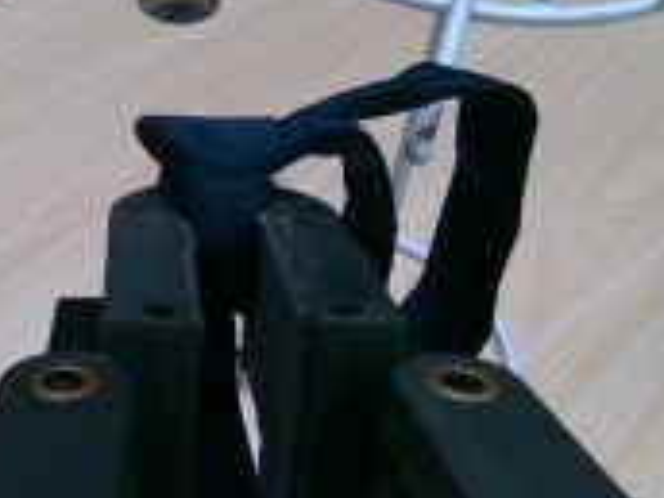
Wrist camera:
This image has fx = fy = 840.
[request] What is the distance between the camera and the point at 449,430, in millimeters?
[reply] Around 72 mm
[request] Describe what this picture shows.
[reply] A black gripper holds a looped dark blue or black strap above a pale wood-look surface, with part of a white metal frame behind it.
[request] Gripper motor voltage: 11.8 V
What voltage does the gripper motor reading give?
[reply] 11.8 V
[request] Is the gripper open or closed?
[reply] The gripper is mostly closed, with only a narrow gap between its jaws.
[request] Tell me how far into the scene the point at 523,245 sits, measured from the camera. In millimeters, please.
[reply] Around 413 mm
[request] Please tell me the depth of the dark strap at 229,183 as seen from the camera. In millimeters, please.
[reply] Around 109 mm
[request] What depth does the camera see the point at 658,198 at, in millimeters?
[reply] Around 449 mm
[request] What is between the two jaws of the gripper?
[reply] A dark strap of fabric is between the jaws.
